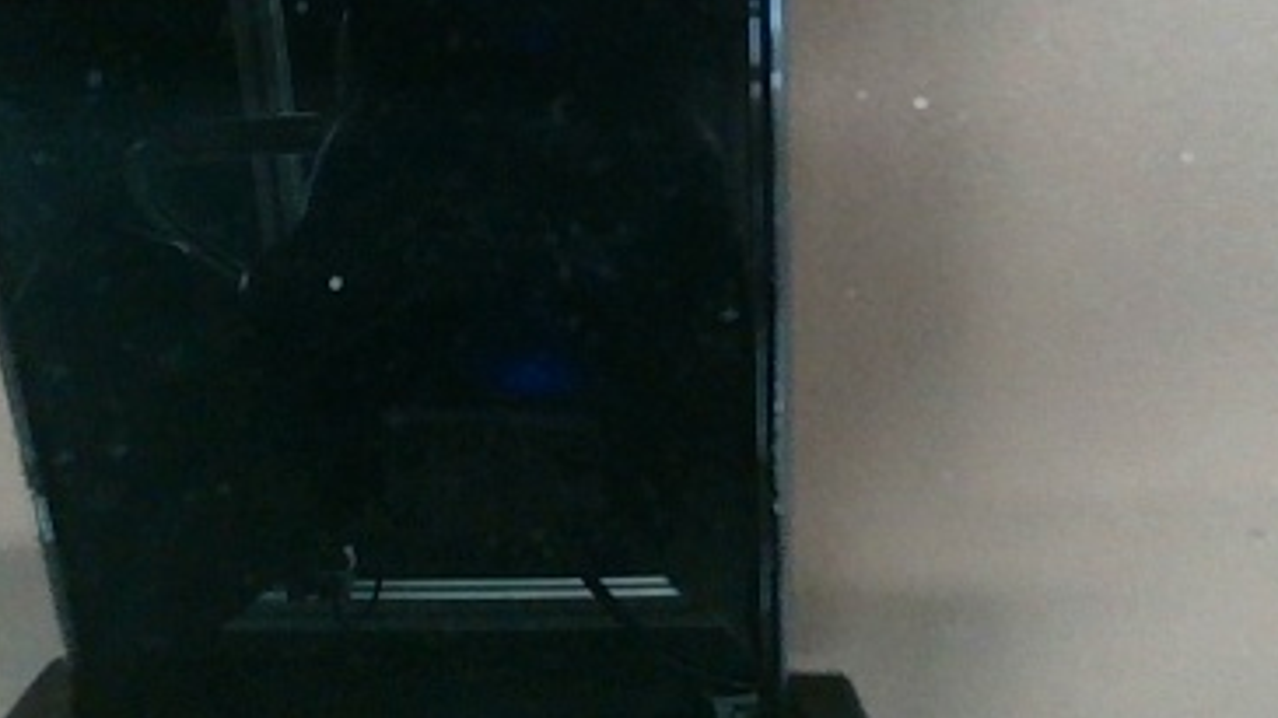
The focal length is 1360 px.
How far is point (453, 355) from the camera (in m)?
0.119
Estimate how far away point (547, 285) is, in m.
0.117
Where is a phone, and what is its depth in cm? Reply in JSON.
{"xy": [376, 229], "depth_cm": 11.5}
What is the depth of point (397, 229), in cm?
11.5
